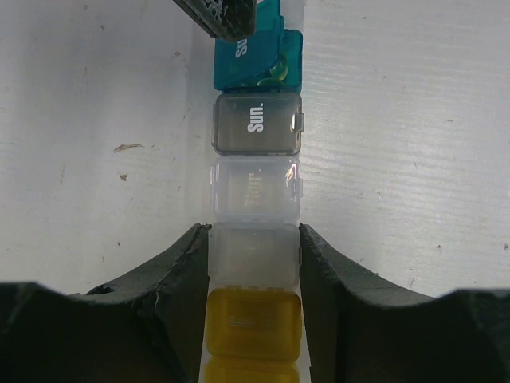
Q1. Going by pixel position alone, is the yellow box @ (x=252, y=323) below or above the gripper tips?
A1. below

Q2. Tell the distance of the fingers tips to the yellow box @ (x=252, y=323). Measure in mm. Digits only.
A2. 41

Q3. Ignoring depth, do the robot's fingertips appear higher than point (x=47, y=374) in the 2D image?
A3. yes

